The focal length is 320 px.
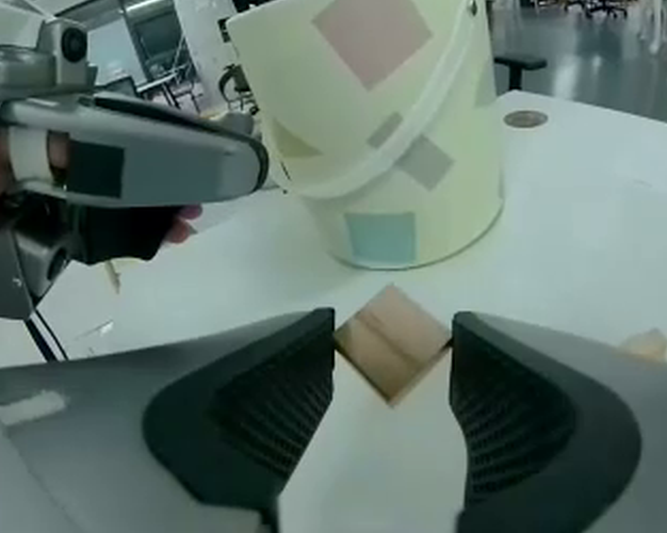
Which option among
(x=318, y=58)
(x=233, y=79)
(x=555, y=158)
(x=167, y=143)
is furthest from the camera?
(x=233, y=79)

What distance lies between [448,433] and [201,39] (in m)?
5.21

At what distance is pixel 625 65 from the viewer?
4.424 feet

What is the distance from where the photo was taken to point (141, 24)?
139.82 inches

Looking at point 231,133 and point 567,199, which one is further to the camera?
point 567,199

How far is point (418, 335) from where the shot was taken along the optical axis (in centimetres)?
11.0

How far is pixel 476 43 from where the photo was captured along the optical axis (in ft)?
0.42

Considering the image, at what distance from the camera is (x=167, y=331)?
259 millimetres

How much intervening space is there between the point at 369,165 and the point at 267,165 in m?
0.06

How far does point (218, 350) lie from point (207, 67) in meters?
5.15

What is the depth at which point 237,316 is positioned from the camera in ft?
0.82

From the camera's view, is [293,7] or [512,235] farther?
[512,235]

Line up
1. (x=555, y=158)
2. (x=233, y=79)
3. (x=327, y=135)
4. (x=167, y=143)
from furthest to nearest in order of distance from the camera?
1. (x=233, y=79)
2. (x=555, y=158)
3. (x=327, y=135)
4. (x=167, y=143)

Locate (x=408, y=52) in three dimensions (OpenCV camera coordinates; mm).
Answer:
(32, -96, 121)

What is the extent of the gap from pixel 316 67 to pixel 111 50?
213.61 inches

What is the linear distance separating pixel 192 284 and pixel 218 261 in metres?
0.03

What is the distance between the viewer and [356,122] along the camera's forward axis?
0.488 feet

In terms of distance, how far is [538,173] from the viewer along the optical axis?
0.826ft

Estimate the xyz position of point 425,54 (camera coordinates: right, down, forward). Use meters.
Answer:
(0.041, -0.097, 0.122)

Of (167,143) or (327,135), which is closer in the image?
(167,143)

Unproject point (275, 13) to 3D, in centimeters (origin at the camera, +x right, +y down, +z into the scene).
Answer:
(-3.2, -11.0, 11.7)

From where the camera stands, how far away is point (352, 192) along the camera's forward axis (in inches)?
7.26

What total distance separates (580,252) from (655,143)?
191mm
